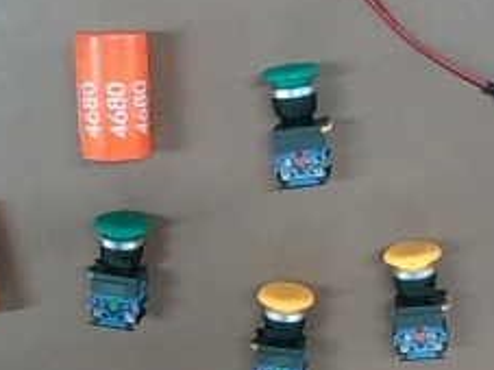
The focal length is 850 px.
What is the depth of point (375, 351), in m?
0.613
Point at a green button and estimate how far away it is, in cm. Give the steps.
Pixel: (125, 227)
Opposite edges: (94, 226), (149, 226)
Apparent size = 149 − 94 = 55 px
Physical size ≈ 3.6 cm
Depth = focal length × physical size ÷ apparent size = 850 × 3.6 ÷ 55 = 55.6 cm
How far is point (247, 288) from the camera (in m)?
0.607
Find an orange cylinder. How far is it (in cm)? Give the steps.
Pixel: (114, 131)
Opposite edges: (111, 34), (116, 160)
Apparent size = √((116 − 111)² + (160 − 34)²) = 126 px
Physical size ≈ 8.0 cm
Depth = focal length × physical size ÷ apparent size = 850 × 8.0 ÷ 126 = 54.0 cm
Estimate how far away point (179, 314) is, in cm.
61.6
